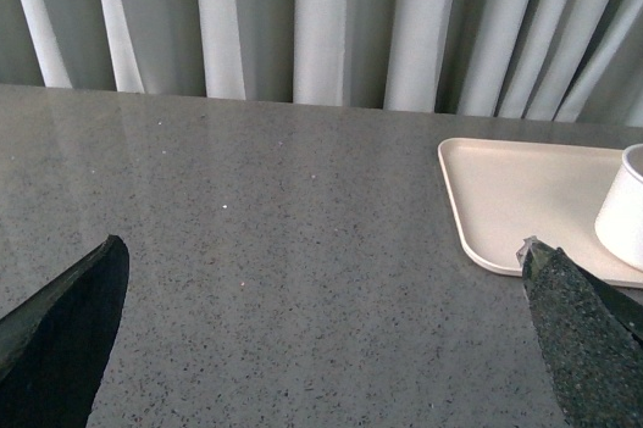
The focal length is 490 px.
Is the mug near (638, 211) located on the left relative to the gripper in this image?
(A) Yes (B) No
B
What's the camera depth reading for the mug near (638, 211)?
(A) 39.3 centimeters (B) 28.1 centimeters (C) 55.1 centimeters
A
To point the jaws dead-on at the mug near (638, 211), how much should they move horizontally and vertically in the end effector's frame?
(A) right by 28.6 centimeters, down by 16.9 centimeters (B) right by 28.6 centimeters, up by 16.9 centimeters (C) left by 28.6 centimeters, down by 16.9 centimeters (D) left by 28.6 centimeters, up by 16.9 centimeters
A
